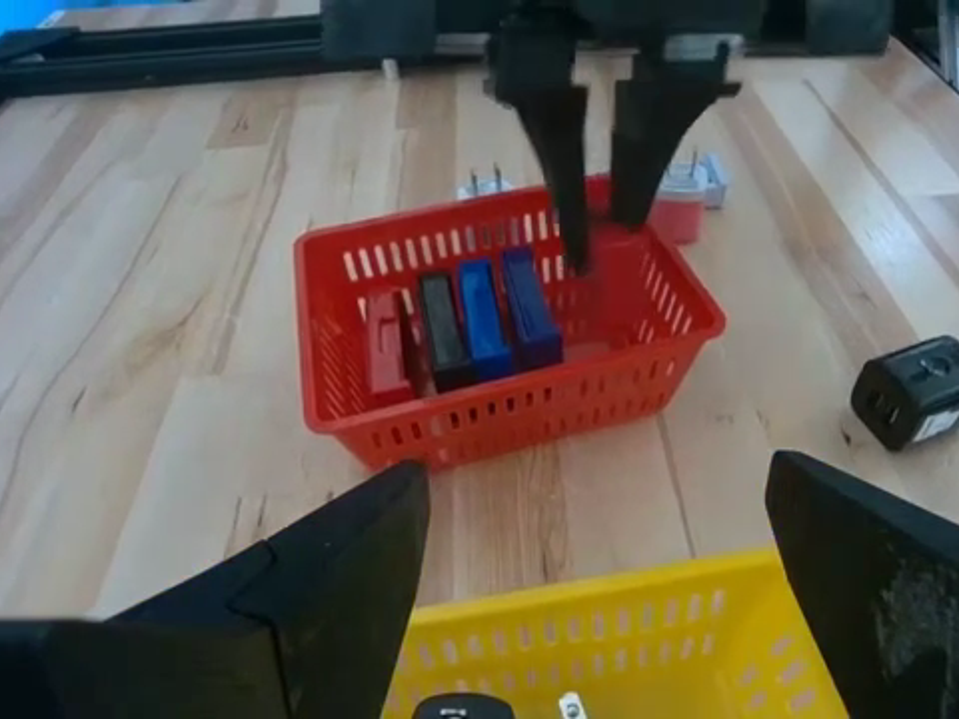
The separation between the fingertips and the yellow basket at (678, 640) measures 11.0 centimeters.
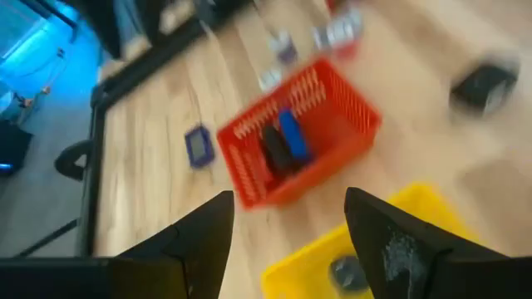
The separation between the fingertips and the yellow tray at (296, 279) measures 17.7 centimeters.
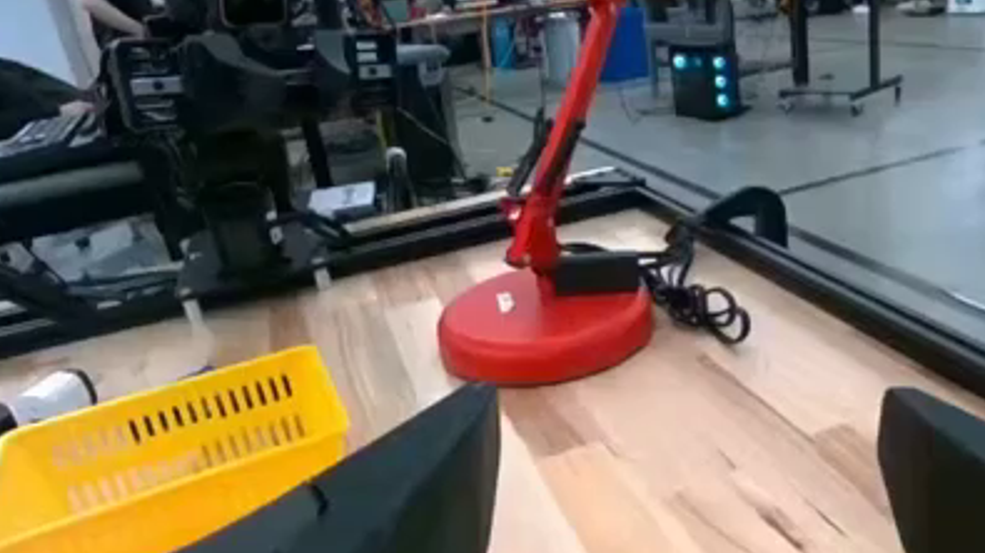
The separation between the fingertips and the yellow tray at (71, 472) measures 42.4 centimeters.
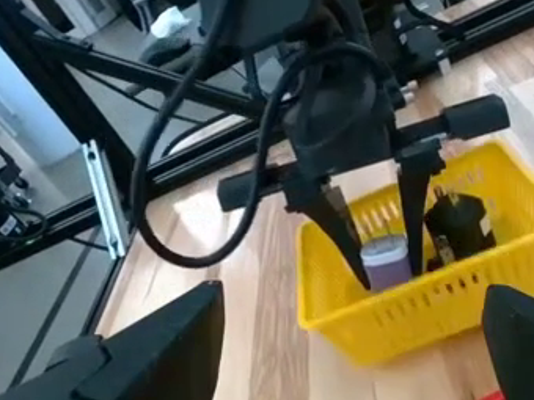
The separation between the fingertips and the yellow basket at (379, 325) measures 18.7 centimeters.
